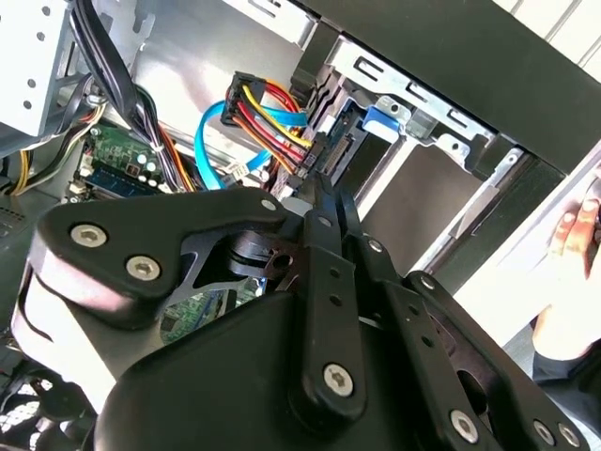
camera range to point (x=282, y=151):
157 millimeters.
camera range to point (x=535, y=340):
520 millimeters.
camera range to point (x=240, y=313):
78 millimeters.
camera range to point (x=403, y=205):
285 millimeters.
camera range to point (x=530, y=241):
390 millimeters.
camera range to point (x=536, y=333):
503 millimeters.
